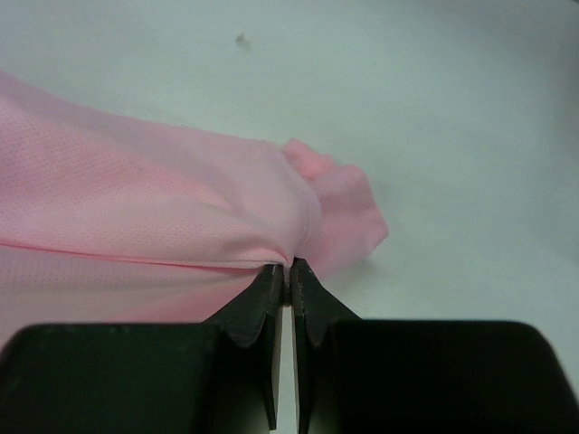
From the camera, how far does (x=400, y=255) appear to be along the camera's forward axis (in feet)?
1.068

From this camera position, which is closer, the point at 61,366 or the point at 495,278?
the point at 61,366

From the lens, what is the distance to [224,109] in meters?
0.338

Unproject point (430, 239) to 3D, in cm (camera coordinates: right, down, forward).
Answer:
(13.5, 2.2, 33.4)

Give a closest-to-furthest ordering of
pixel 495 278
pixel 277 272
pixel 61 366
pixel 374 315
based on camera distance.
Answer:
pixel 61 366, pixel 277 272, pixel 374 315, pixel 495 278

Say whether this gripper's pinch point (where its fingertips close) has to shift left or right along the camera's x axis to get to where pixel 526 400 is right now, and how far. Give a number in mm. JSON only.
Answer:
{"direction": "right", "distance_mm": 19}

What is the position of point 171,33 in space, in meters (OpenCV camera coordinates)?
(-0.114, -0.182, 0.351)

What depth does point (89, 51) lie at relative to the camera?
0.334 metres

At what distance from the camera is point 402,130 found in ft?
1.181

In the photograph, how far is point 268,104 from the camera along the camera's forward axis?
1.135 ft

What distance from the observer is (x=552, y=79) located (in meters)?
0.406

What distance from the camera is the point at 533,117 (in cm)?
38.8

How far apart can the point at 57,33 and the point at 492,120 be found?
0.447 meters

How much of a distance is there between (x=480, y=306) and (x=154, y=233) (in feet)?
0.990

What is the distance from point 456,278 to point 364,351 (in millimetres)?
330

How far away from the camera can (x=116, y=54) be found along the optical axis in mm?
337

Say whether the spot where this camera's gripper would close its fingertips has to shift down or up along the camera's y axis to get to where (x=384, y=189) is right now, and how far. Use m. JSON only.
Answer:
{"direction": "up", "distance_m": 0.046}

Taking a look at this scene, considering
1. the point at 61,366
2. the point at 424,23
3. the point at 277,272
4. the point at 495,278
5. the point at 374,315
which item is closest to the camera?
the point at 61,366

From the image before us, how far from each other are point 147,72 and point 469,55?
0.346m

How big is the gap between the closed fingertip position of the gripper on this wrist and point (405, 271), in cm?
20.6

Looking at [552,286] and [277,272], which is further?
[552,286]

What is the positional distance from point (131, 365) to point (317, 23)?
1.360 ft

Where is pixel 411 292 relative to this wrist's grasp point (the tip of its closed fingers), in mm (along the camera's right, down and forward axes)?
(112, 48, 169)

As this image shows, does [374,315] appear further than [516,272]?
No

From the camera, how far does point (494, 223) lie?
34.8cm

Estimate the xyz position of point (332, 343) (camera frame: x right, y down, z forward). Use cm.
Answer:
(0.5, 1.4, 4.0)

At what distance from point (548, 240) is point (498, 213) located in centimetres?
5.7
